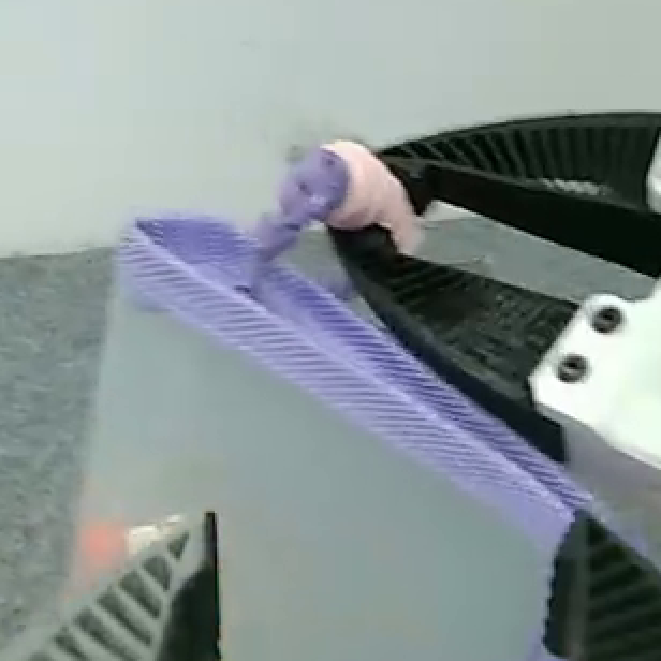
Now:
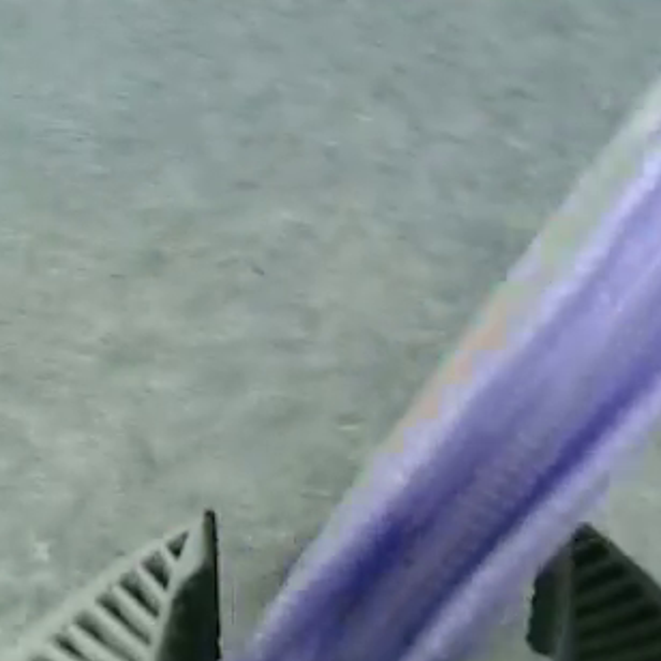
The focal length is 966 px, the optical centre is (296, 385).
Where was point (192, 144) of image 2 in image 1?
out of view
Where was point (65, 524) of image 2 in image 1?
out of view
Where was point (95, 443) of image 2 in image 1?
out of view
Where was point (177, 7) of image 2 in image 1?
out of view
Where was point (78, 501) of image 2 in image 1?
out of view
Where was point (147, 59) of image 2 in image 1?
out of view
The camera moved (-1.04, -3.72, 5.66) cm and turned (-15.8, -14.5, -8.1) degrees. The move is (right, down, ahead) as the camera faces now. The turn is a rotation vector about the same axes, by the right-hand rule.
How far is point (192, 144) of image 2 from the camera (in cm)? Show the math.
Match in image 1: out of view, so can't triangulate
Depth: about 40.8 cm
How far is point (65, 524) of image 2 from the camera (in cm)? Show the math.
Match in image 1: out of view, so can't triangulate
Depth: about 30.4 cm
